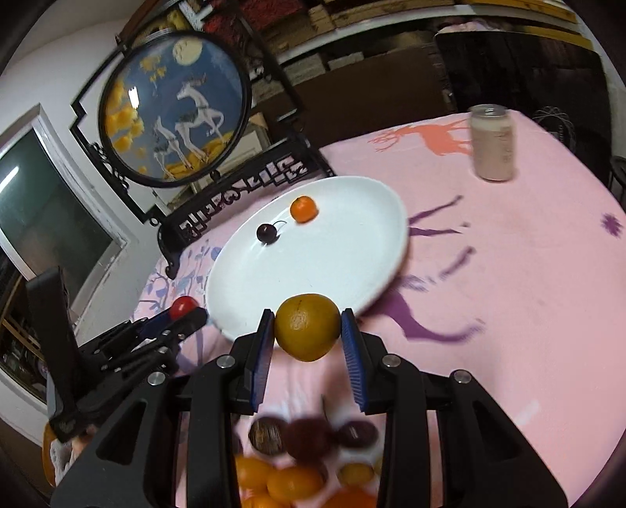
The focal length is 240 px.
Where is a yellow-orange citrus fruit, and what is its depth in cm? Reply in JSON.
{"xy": [307, 327], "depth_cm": 11.3}
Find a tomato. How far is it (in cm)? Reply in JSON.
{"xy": [184, 307], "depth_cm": 19.6}
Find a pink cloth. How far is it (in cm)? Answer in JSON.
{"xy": [509, 293], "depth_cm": 14.8}
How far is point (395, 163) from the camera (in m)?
0.350
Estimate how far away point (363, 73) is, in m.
0.761
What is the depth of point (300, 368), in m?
0.198
